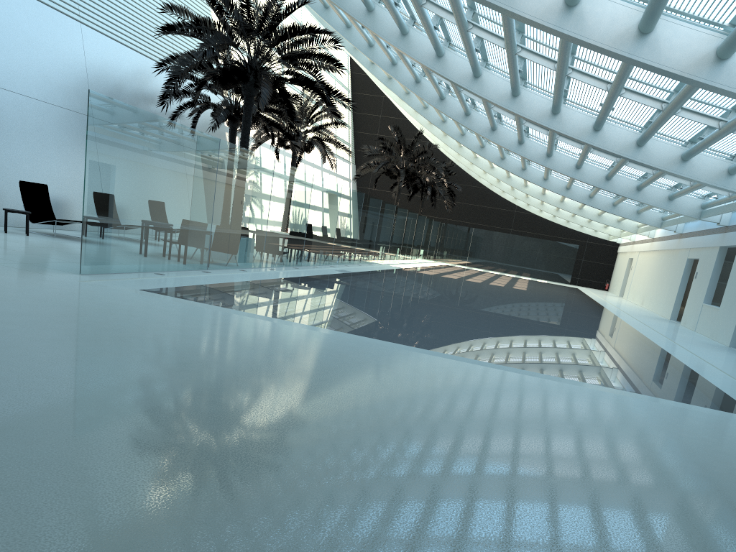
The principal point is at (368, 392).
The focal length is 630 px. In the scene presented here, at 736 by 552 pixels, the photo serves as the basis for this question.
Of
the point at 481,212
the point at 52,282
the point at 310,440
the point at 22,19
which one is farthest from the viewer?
the point at 481,212

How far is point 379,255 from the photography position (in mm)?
27852

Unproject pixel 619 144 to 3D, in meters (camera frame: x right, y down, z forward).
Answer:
(5.38, -5.29, 13.39)

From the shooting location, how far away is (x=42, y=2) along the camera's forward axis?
16.5 m

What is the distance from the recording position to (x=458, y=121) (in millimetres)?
19776

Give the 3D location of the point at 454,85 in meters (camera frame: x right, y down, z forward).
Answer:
(2.25, -7.96, 16.27)

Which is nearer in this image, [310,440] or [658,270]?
[310,440]

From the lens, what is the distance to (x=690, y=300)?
2094cm

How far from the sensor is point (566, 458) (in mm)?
4666

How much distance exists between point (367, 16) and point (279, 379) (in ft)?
39.5

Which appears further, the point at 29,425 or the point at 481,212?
the point at 481,212

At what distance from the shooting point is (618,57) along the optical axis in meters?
7.84

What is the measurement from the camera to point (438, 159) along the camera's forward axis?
43.8 meters

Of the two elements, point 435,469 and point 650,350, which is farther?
point 650,350

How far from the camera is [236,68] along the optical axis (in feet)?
49.0

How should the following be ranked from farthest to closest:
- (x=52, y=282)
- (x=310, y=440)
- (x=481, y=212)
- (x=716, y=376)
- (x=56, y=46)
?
(x=481, y=212) > (x=56, y=46) > (x=716, y=376) > (x=52, y=282) > (x=310, y=440)

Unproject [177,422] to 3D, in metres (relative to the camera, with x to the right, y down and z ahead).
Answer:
(-1.23, 0.19, 4.04)

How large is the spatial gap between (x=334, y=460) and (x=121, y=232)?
813cm

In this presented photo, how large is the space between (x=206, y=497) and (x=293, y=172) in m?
15.0

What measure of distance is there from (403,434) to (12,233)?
13201 millimetres

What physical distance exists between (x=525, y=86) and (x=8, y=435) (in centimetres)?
1355

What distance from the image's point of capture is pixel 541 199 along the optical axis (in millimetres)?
30919

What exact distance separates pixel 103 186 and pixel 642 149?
10724 millimetres
